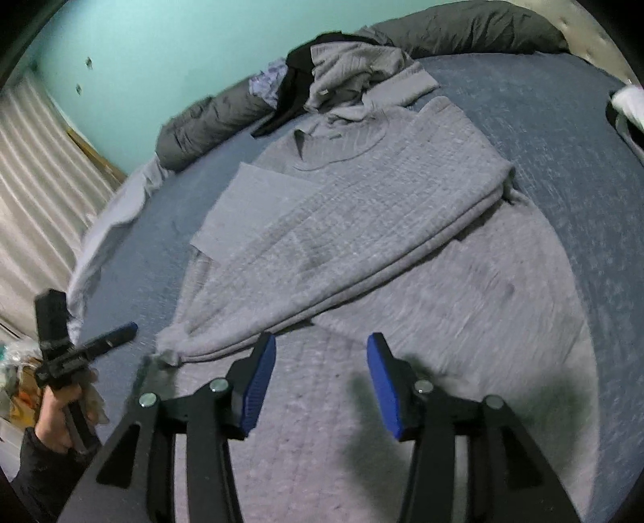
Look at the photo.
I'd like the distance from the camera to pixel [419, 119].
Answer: The depth is 10.5in.
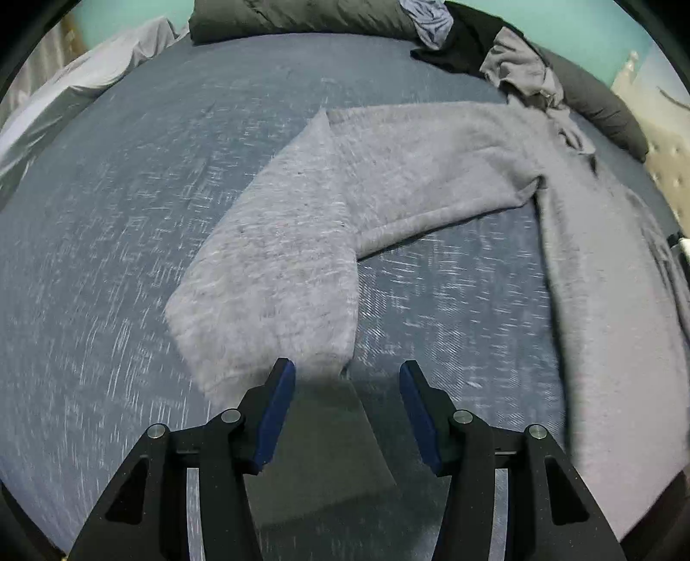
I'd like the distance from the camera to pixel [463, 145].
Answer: The depth is 8.7in.
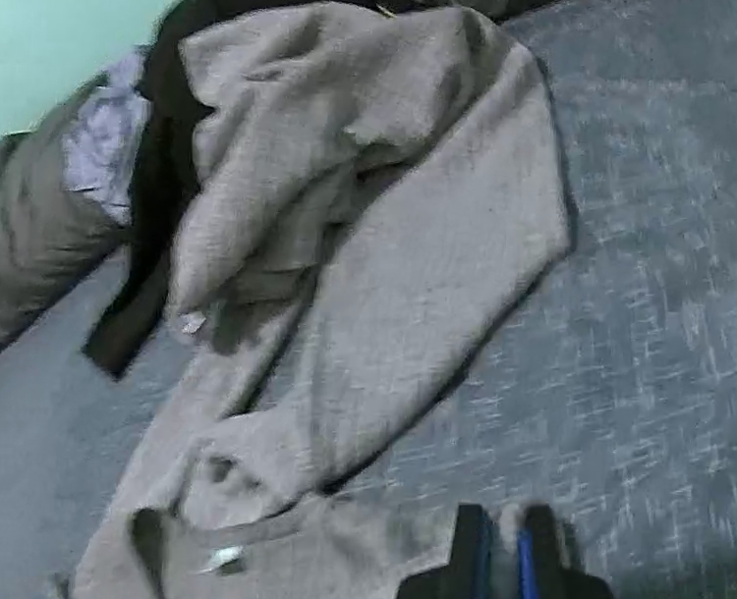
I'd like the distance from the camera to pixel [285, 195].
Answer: The depth is 16.7in.
